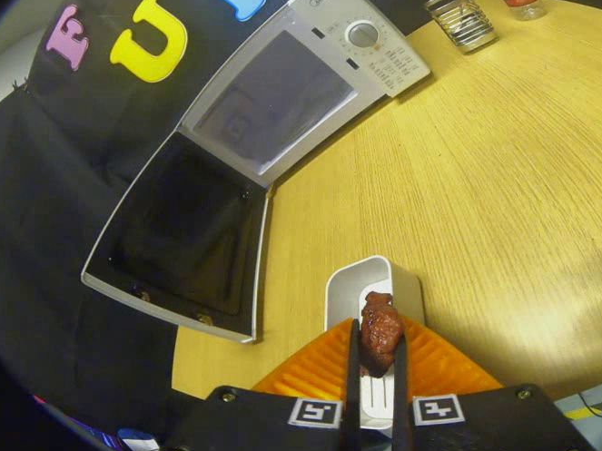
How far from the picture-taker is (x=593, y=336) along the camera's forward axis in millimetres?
103

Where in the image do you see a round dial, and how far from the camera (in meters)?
(362, 34), 0.296 meters

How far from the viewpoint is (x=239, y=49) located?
347 millimetres

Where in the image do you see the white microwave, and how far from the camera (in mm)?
(323, 65), 370 mm

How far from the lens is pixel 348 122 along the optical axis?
470 millimetres

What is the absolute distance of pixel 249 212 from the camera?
1.664ft

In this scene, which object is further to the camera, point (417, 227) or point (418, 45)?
point (418, 45)

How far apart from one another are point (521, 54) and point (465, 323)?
0.365 m

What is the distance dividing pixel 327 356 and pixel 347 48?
1.268 feet

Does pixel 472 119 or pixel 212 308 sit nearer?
pixel 472 119

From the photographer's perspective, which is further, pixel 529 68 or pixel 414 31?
pixel 414 31

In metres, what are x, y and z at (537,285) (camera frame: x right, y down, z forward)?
(0.158, 0.053, 0.153)

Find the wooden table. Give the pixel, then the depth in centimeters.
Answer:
(559,165), 16.6 centimeters

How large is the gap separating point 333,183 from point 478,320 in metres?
0.297

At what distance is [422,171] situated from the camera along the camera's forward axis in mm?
293

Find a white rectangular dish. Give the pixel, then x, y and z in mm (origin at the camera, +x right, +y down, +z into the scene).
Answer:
(352, 292), at (41, 66, 244)

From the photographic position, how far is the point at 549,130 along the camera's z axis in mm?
181

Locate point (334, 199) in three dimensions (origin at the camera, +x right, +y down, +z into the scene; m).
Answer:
(0.045, -0.041, 0.401)

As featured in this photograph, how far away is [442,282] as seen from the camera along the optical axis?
0.723 ft

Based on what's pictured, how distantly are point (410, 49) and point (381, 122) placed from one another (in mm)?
131

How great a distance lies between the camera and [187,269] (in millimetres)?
360

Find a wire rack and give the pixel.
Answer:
(461, 22)
